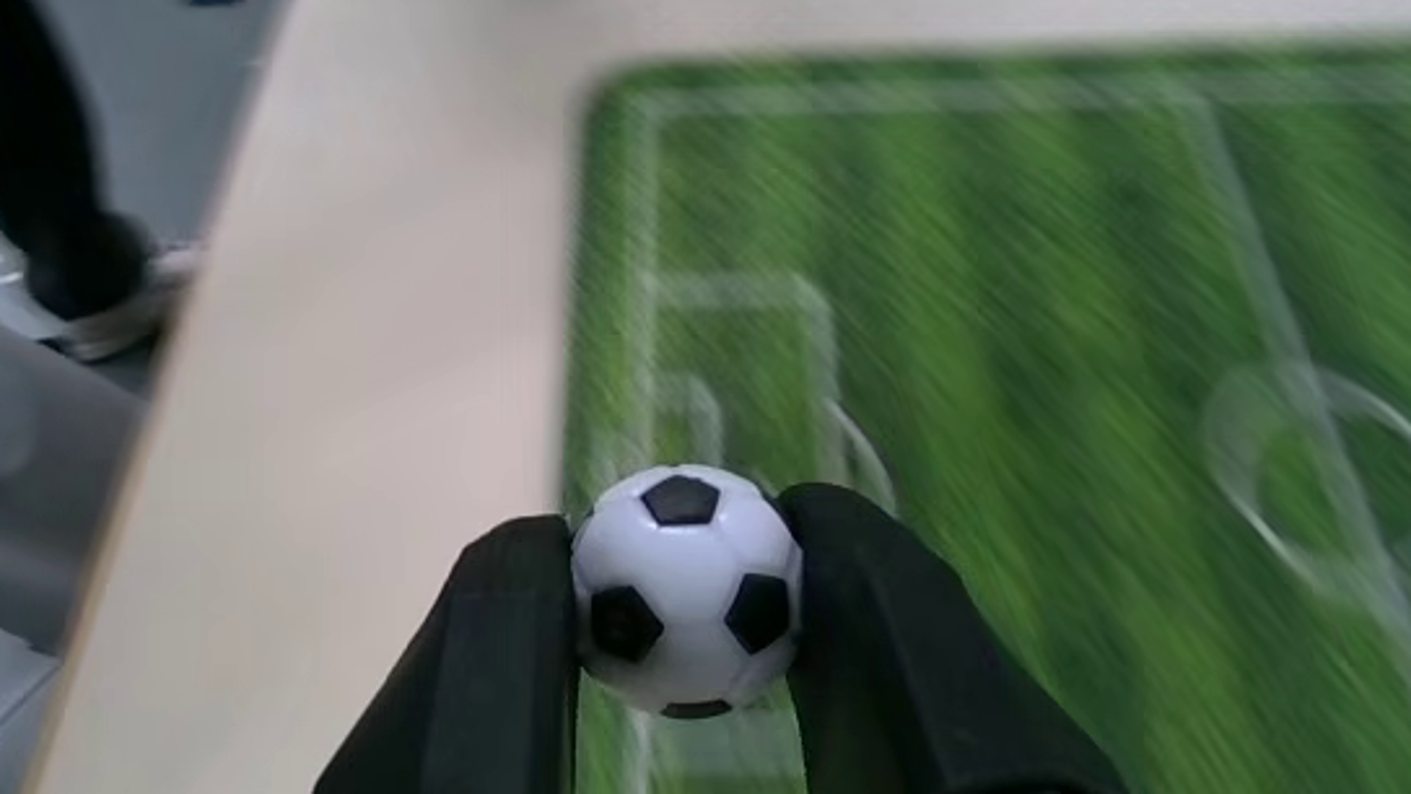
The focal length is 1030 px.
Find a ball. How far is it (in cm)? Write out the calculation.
Location: (683, 551)
Opposite edges: (687, 465), (687, 717)
Size in pixels = 717 - 465 = 252 px
True size: about 2.2 cm
Distance = focal length * true size / size in pixels = 1030 * 2.2 / 252 = 9.0 cm
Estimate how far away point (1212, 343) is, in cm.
16.9
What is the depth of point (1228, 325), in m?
0.17
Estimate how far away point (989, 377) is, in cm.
17.0
